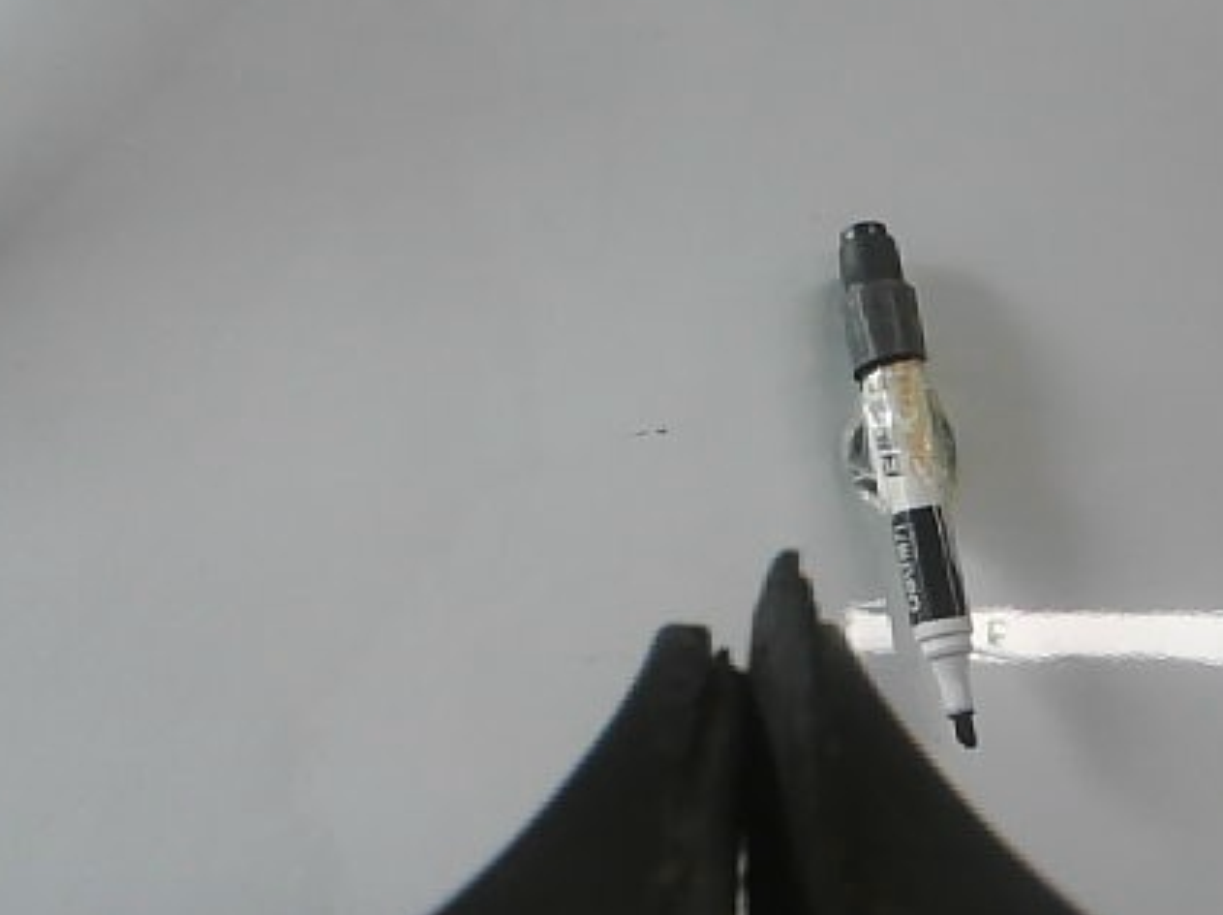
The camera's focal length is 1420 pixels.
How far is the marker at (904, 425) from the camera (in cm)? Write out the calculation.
Actual size ≈ 13.6 cm
Opposite edges: (866, 222), (964, 744)
Size in pixels = sqrt((964 - 866)^2 + (744 - 222)^2) = 531 px
Depth = focal length * actual size / size in pixels = 1420 * 13.6 / 531 = 36.4 cm
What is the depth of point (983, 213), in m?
0.401
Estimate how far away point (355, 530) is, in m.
0.377
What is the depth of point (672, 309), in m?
0.393
